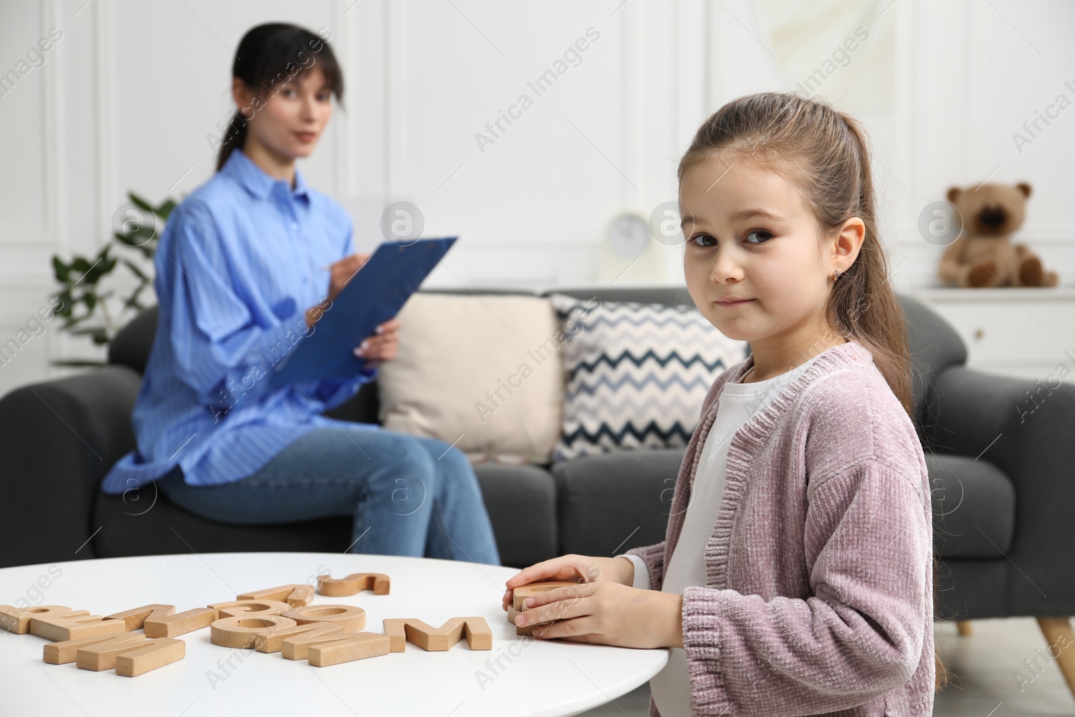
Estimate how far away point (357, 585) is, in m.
2.938
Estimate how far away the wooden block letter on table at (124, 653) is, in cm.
221.3
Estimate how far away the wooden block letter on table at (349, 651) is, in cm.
226.1
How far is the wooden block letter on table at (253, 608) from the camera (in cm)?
265.7
